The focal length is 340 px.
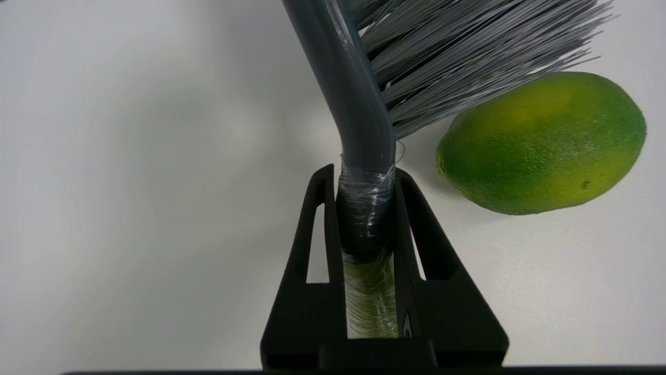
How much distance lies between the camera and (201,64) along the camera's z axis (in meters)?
0.214

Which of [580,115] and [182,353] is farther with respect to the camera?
[182,353]

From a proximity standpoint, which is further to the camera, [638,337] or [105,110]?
[105,110]

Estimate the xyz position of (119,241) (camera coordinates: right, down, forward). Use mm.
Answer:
(-140, 32, 213)

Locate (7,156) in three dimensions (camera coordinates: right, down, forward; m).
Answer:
(-0.221, -0.024, 0.223)

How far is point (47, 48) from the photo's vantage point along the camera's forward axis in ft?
0.736

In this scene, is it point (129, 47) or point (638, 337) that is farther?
point (129, 47)

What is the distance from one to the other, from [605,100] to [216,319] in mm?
226

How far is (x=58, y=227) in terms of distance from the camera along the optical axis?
21.8 centimetres

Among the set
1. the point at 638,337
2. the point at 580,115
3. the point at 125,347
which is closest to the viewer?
the point at 580,115

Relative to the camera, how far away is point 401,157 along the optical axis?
0.200 meters

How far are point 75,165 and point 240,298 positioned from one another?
0.140m

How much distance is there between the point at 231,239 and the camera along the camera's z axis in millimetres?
207

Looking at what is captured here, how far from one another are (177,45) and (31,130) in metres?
0.114

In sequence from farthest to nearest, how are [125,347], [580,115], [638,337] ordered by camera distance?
[125,347]
[638,337]
[580,115]

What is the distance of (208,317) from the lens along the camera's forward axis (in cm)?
20.7

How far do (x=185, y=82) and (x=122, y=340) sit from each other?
169 mm

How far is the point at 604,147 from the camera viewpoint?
0.129 m

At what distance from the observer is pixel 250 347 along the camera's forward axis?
204 millimetres

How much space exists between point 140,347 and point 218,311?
0.185 feet

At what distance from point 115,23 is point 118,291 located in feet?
0.576

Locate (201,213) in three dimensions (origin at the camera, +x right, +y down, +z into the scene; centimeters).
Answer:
(-8.6, 1.4, 21.0)

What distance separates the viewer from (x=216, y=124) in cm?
21.1
